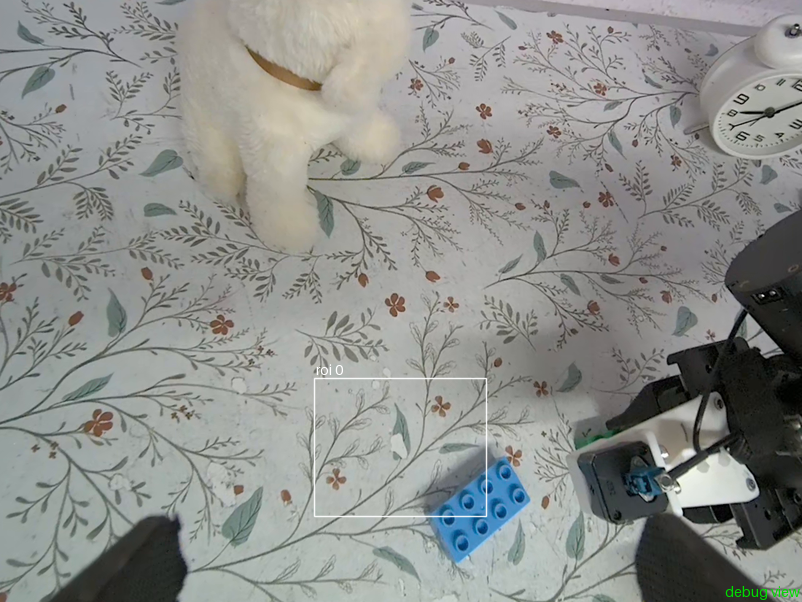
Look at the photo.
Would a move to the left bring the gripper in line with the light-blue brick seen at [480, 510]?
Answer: No.
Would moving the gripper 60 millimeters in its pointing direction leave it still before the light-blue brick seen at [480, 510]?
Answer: Yes.
